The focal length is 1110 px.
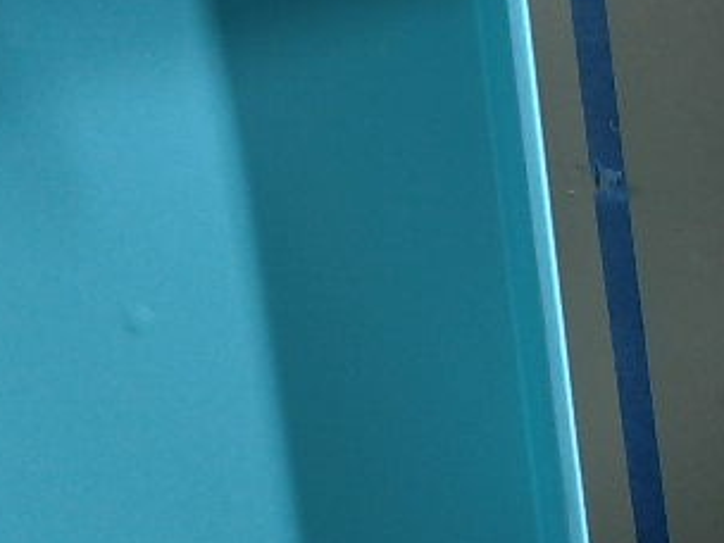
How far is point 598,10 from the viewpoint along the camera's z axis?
12.01 inches

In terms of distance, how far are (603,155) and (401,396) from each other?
9.3 cm

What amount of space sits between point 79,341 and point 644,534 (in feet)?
0.59

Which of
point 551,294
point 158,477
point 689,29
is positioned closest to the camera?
point 551,294

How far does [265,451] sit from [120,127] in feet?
0.34

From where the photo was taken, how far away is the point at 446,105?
0.31 meters

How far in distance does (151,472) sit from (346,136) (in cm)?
11.8

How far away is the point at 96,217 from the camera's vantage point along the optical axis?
333mm

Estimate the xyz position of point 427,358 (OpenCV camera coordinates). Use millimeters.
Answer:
(20, 26, 332)

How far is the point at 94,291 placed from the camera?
338 mm

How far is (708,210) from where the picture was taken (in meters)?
0.31

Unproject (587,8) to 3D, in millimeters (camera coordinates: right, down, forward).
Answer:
(63, -75, 305)

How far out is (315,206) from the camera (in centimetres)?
32.5

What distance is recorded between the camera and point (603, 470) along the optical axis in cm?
33.4

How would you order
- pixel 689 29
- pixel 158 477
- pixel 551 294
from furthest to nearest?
pixel 158 477, pixel 689 29, pixel 551 294

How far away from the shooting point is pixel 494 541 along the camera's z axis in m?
0.34

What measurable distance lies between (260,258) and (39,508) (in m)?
0.10

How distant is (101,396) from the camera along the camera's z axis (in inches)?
13.59

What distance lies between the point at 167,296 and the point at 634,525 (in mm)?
156

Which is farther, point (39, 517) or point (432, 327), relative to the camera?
point (39, 517)

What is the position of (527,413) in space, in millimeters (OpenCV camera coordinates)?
(49, 42, 327)

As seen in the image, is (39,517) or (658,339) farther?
(39,517)

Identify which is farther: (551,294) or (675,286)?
(675,286)
